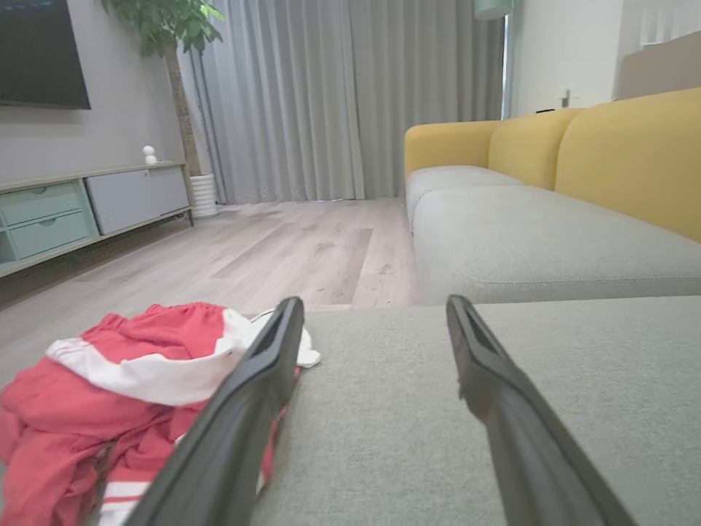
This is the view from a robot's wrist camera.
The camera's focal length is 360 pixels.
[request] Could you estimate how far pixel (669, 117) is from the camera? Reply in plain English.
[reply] Pixel (669, 117) lies at roughly 0.863 m from the camera.
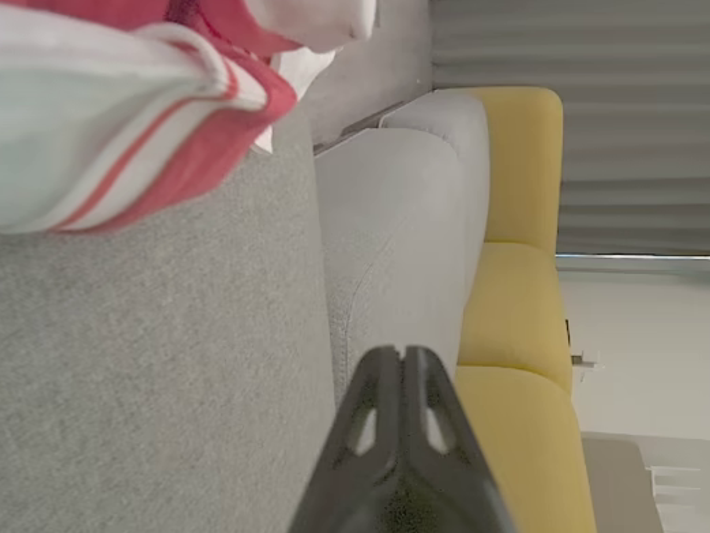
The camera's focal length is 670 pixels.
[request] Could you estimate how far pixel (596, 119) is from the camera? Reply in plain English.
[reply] Pixel (596, 119) lies at roughly 3.474 m from the camera.
